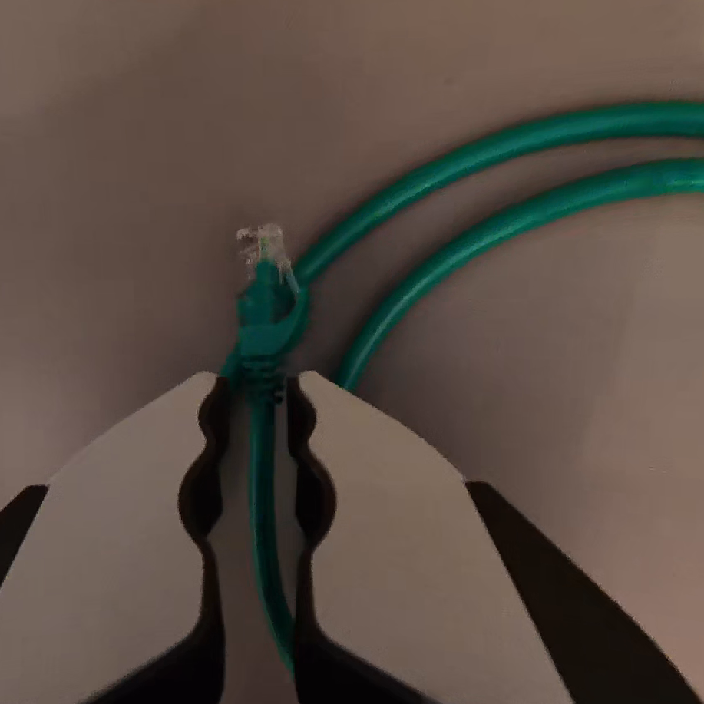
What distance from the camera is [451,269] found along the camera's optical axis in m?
0.138

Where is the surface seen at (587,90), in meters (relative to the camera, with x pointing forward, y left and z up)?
(0.139, -0.045, 0.051)

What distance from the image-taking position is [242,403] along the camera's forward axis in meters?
0.148

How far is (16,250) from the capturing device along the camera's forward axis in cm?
17.6

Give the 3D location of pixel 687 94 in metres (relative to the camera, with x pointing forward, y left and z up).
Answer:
(0.134, -0.061, 0.048)

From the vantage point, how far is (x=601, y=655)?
0.071 metres

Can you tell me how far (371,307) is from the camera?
14.7 cm

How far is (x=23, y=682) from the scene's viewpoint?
0.059m

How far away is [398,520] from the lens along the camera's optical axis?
0.089m

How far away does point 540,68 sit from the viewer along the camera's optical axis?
0.465 feet

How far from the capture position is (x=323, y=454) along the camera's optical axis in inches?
4.02

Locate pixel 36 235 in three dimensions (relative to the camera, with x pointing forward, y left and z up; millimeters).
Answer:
(175, 94, 34)
